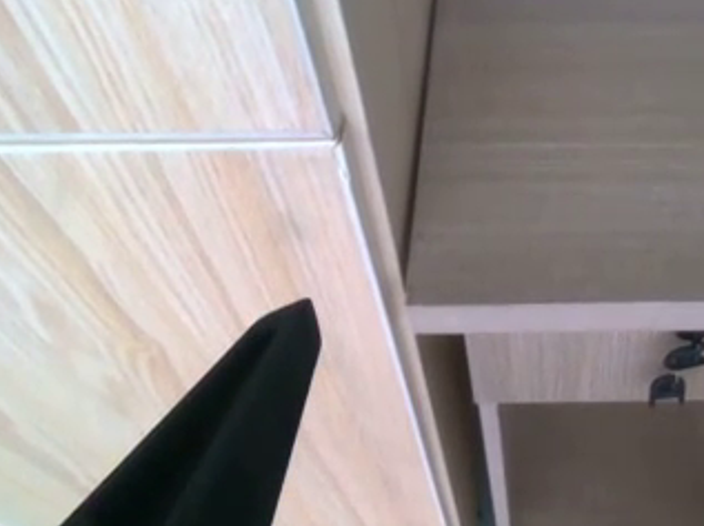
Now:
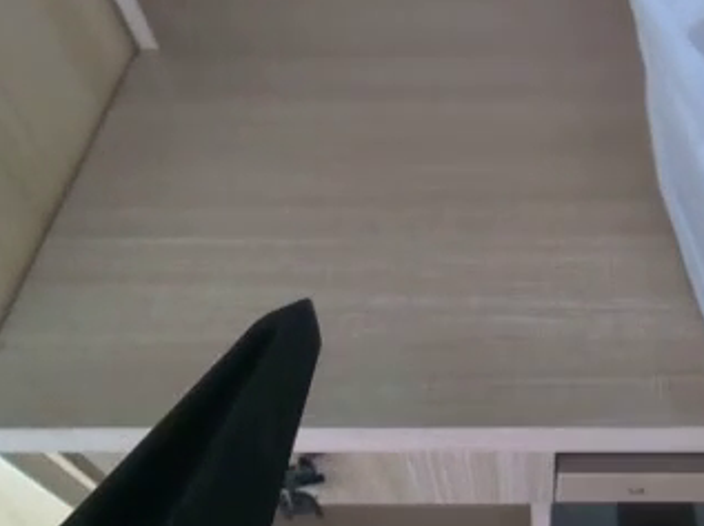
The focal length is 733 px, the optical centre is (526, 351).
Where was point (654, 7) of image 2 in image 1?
out of view
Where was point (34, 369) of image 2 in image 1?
[457, 255]
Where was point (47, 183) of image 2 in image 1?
[413, 94]
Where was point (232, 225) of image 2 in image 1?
[589, 132]
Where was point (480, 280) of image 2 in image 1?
out of view
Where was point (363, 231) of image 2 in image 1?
out of view
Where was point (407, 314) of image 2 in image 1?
out of view
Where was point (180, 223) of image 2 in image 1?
[540, 131]
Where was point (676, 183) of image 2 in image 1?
out of view
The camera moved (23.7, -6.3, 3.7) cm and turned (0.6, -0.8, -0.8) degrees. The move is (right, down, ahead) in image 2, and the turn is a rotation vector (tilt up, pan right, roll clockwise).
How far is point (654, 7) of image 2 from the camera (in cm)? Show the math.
In image 1: out of view, so can't triangulate
Depth by eye ≈ 39.4 cm
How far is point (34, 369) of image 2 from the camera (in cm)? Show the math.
In image 1: (457, 255)
Lens distortion: small
With the camera's turn undone = (457, 255) rotated by (-0.6, 0.8, 0.8) degrees = (469, 262)
Parallax in x = 469 − 34 = 435 px
Pixels from centre = 469 − 526 = -57 px
Depth = (focal length × move right − pixels from centre × move ahead) / parallax = (733 × 23.7 − (-57) × 3.7) / 435 = (17372.1 − (-210.9)) / 435 = 17583 / 435 = 40.4 cm
